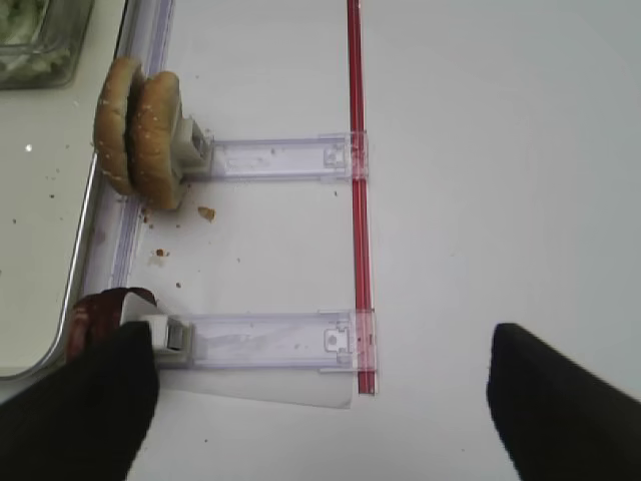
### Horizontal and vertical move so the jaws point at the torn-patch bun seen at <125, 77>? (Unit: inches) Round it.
4 in left; 2 in up.

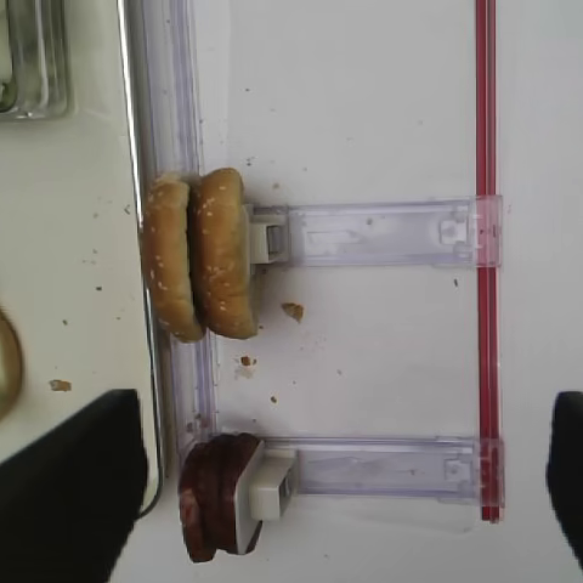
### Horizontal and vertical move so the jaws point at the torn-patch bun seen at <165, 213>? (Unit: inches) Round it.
3 in left; 0 in up.

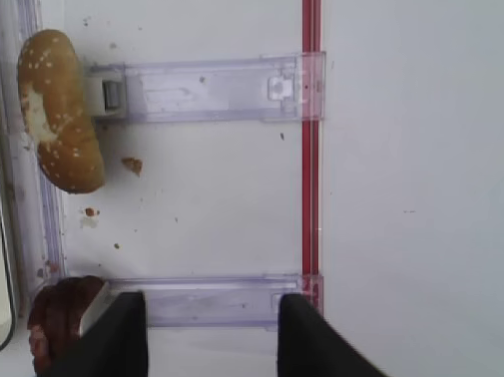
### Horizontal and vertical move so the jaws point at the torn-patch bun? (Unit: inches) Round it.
3 in left; 1 in up.

